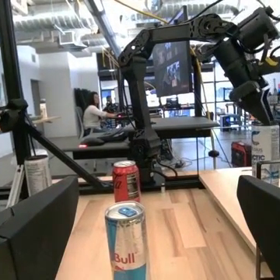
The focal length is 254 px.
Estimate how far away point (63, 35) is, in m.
4.891
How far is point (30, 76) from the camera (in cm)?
484.4
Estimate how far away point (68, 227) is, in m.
0.095
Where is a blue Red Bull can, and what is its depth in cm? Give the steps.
Pixel: (126, 238)
Endpoints: (108, 242), (145, 239)
Size in pixels = sqrt((145 - 108)**2 + (242 - 239)**2) = 37 px
Actual size ~ 4.8 cm
Distance = focal length * actual size / size in pixels = 254 * 4.8 / 37 = 33.0 cm
